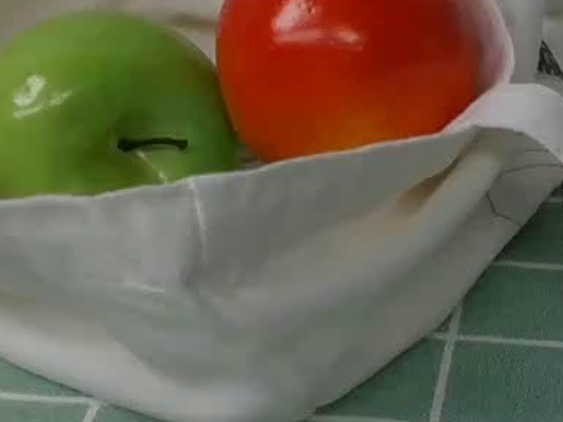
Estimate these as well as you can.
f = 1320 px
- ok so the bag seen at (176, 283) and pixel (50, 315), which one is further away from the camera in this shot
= pixel (50, 315)
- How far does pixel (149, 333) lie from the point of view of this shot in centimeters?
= 33.0
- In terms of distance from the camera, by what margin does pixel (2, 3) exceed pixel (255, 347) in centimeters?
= 12.4
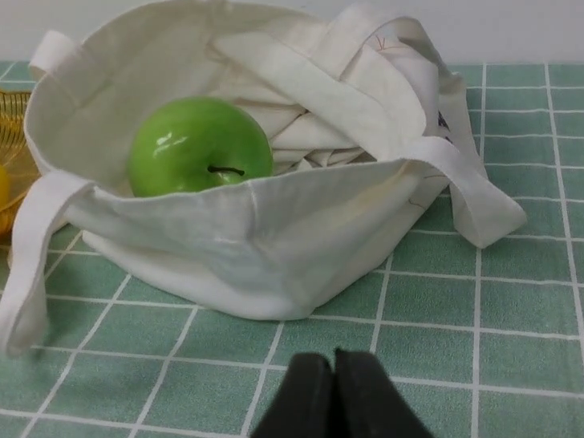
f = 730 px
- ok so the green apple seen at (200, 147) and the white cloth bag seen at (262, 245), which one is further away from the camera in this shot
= green apple
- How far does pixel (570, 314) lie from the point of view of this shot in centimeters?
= 36.3
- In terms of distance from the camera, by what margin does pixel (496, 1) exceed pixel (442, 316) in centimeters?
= 21.8
